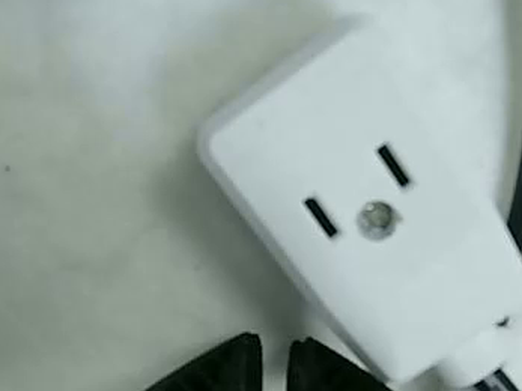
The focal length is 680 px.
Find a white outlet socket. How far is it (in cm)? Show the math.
Position in the image: (370, 221)
Edge pixels: (295, 281), (450, 169)
Size in the image = sqrt((450 - 295)^2 + (281 - 169)^2) = 191 px
True size: about 3.0 cm
Depth = focal length * true size / size in the image = 680 * 3.0 / 191 = 10.7 cm
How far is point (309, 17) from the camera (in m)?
0.12
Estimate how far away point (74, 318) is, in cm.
13.2
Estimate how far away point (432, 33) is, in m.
0.12
